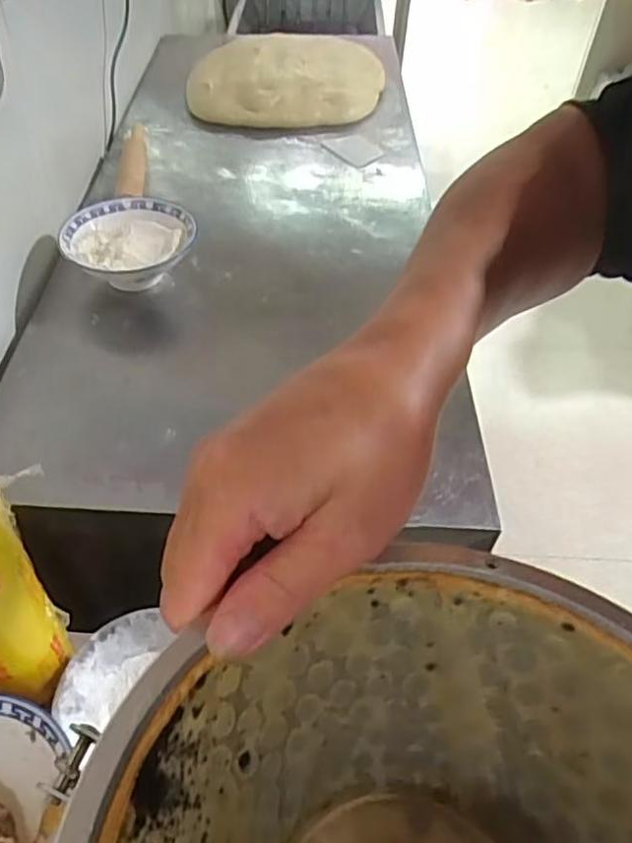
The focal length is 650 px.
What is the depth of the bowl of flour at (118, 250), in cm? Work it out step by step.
Edge pixels: (57, 239), (195, 239)
Physical size ~ 20.4 cm
Apparent size = 195 - 57 = 138 px
Depth = focal length * physical size / apparent size = 650 * 20.4 / 138 = 96.1 cm
